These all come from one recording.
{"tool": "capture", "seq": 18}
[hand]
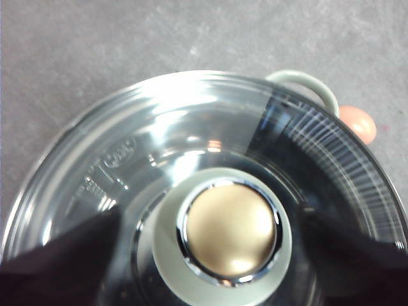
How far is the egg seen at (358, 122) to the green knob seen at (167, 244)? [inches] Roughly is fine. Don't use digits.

Eleven inches.

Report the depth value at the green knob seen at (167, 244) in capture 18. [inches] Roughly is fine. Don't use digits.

Six inches.

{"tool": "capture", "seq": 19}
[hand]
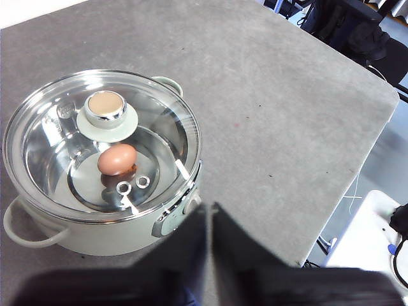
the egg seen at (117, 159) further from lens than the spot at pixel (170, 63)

No.

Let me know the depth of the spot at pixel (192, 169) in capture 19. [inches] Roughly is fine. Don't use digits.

Fifteen inches.

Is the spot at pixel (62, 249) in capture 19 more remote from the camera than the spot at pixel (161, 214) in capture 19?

Yes.

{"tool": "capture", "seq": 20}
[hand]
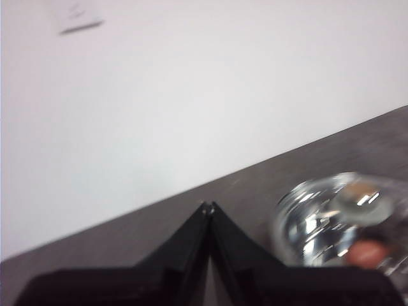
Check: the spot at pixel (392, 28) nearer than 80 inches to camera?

Yes.

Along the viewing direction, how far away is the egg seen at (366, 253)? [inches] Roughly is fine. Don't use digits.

Eighteen inches.

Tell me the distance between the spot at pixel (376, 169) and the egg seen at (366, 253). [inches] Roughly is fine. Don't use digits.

Thirteen inches.

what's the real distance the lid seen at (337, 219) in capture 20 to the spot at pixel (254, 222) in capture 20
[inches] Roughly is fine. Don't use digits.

Eleven inches.

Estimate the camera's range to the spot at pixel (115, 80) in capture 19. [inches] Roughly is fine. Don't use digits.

Seventeen inches.

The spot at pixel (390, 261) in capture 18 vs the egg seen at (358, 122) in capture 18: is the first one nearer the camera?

Yes.

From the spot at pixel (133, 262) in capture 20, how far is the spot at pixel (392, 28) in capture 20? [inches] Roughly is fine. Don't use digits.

Forty-one inches.

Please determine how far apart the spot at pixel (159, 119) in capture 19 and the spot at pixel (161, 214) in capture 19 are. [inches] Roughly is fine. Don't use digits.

Seven inches.

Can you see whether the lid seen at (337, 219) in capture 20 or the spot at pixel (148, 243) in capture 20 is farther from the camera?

The spot at pixel (148, 243) in capture 20.

